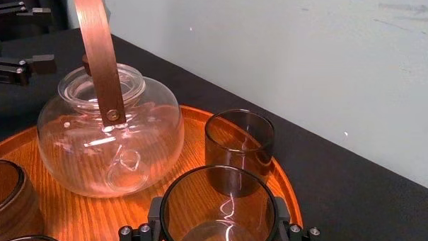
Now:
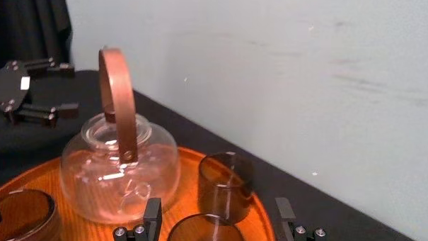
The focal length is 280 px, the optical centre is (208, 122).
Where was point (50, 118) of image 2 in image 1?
[19, 72]
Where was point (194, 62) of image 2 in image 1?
[200, 6]
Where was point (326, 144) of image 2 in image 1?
[363, 96]
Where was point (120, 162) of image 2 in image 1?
[104, 124]
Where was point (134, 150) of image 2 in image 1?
[119, 108]
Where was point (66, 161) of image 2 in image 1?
[43, 125]
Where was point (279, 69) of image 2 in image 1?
[303, 4]
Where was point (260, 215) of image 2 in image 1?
[282, 184]
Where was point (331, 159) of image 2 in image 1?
[368, 114]
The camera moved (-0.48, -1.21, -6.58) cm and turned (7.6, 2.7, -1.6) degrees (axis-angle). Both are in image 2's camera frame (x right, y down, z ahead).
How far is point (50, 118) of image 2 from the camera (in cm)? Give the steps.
Match in image 1: (19, 72)
Lens distortion: small
Corrected for the turn = (19, 72) rotated by (-7.6, -2.7, 1.6) degrees = (3, 103)
Disparity in x = 3 - 50 = -47 px
Pixels from centre = 3 - 208 = -205 px
Depth = (focal length * move right - pixels from centre * move ahead) / disparity = (280 * (-0.48) - (-205) * (-6.58)) / (-47) = (-134.4 - 1348.9) / (-47) = -1483.3 / (-47) = 31.6 cm
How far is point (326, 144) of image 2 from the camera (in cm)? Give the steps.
Match in image 1: (363, 96)
Lens distortion: small
Corrected for the turn = (363, 96) rotated by (-7.6, -2.7, 1.6) degrees = (346, 137)
Disparity in x = 346 - 326 = 20 px
Pixels from centre = 346 - 208 = 138 px
Depth = (focal length * move right - pixels from centre * move ahead) / disparity = (280 * (-0.48) - 138 * (-6.58)) / 20 = (-134.4 - (-908.04)) / 20 = 773.64 / 20 = 38.7 cm
